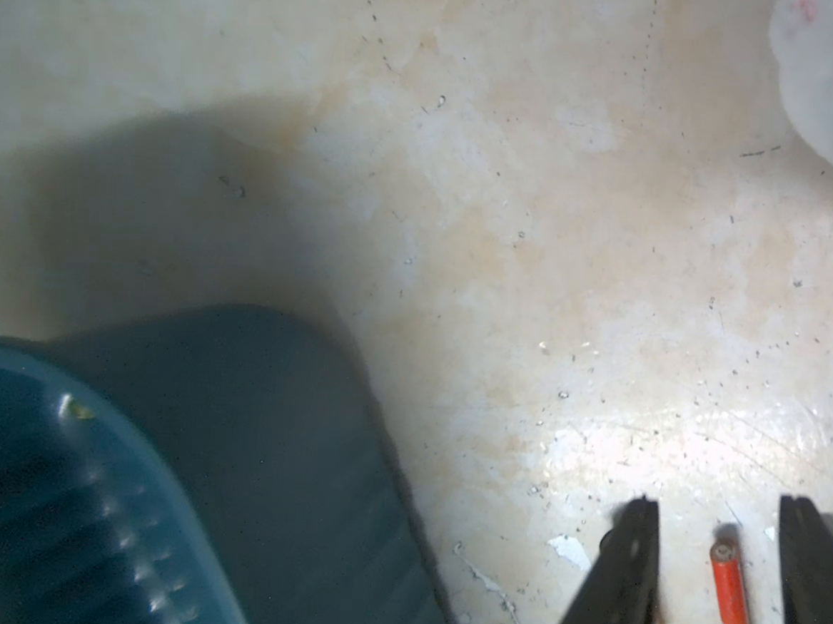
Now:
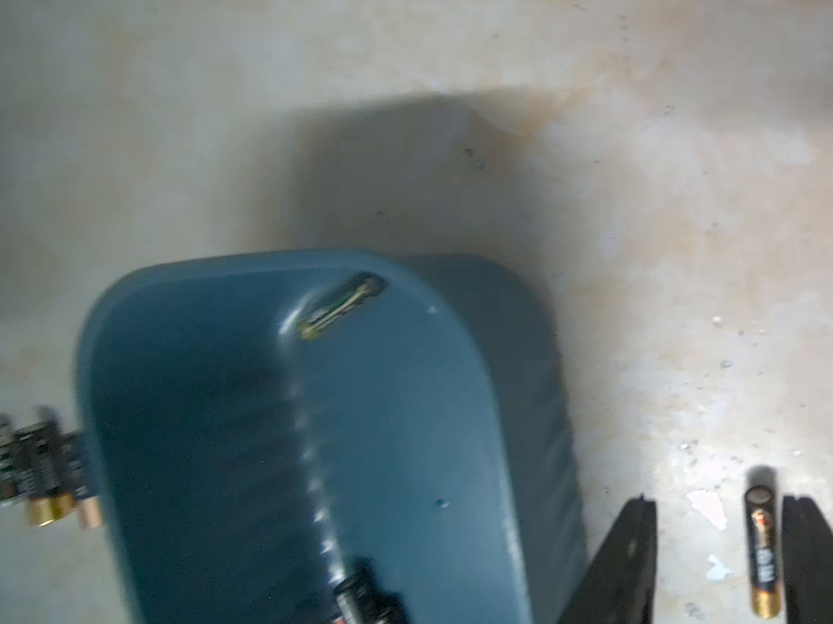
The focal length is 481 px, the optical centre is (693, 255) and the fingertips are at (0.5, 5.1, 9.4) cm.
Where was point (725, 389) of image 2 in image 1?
[567, 423]
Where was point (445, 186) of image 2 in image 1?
[209, 222]
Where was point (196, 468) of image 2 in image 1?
out of view
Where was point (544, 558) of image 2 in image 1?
out of view
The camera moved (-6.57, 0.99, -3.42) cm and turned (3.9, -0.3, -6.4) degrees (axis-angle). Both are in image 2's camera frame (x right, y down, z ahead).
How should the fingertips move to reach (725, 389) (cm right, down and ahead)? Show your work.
Match in image 1: (567, 423)
Lens distortion: small
Without the rotation = (567, 423) rotated by (-3.9, 0.3, 6.4) degrees = (546, 445)
Shift in x = 546 - 725 = -179 px
Pixels from centre = 546 - 693 = -147 px
Depth = (focal length * move right - pixels from centre * move ahead) / shift = (481 * (-6.57) - (-147) * (-3.42)) / (-179) = (-3160.17 - 502.74) / (-179) = -3662.91 / (-179) = 20.5 cm
Right of the camera: about 1.3 cm
Down from the camera: about 5.3 cm
Offset = (right, down, depth) - fingertips = (1.3, 5.3, 20.5) - (0.5, 5.1, 9.4) = (0.8, 0.2, 11.1) cm
If I closed now, would that point be between the fingertips? no
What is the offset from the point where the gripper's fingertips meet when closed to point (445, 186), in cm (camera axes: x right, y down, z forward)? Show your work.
Match in image 1: (209, 222)
Lens distortion: small
Without the rotation = (209, 222) rotated by (-3.9, 0.3, 6.4) degrees = (222, 202)
Shift in x = 222 - 445 = -223 px
Pixels from centre = 222 - 693 = -471 px
Depth = (focal length * move right - pixels from centre * move ahead) / shift = (481 * (-6.57) - (-471) * (-3.42)) / (-223) = (-3160.17 - 1610.82) / (-223) = -4770.99 / (-223) = 21.4 cm
Right of the camera: about -11.1 cm
Down from the camera: about -2.9 cm
Offset = (right, down, depth) - fingertips = (-11.1, -2.9, 21.4) - (0.5, 5.1, 9.4) = (-11.6, -8.0, 12.0) cm
If I closed now, would that point be between the fingertips? no
